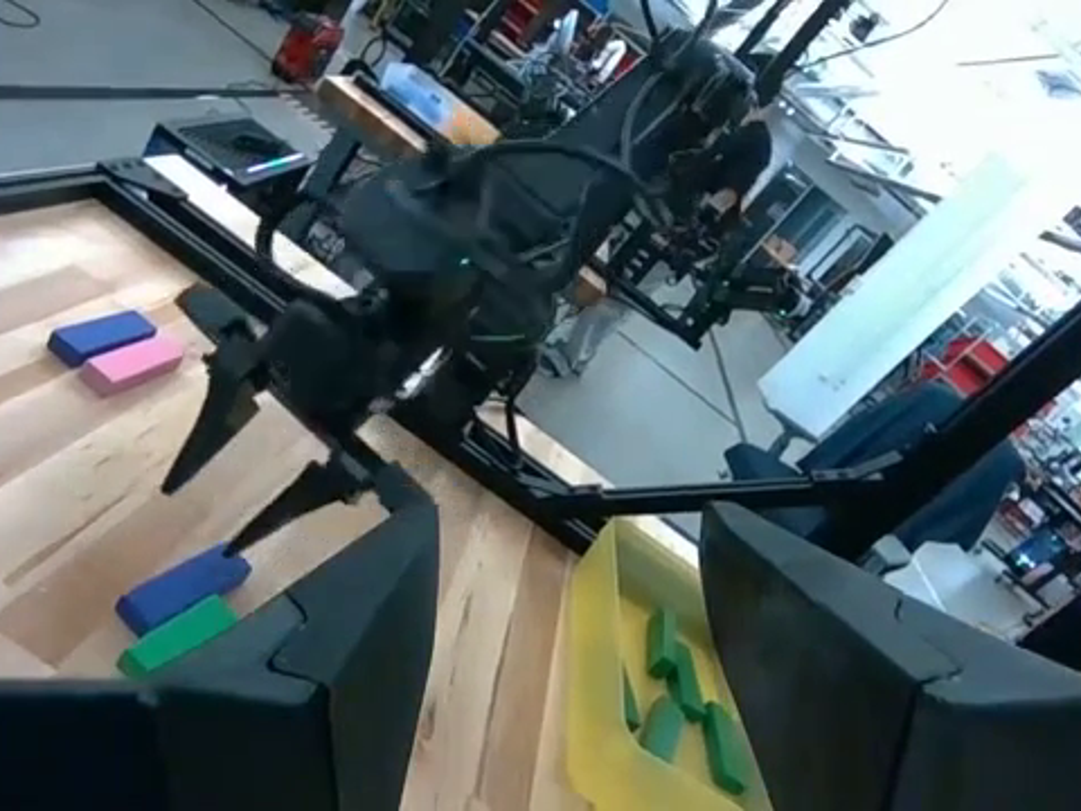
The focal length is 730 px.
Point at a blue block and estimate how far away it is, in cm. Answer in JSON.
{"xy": [79, 341], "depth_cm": 48.4}
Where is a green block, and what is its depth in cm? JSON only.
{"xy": [174, 634], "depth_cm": 37.5}
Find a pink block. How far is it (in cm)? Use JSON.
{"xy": [118, 370], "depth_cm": 48.8}
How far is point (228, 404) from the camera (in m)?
0.39
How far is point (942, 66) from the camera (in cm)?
424.4
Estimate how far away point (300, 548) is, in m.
0.49
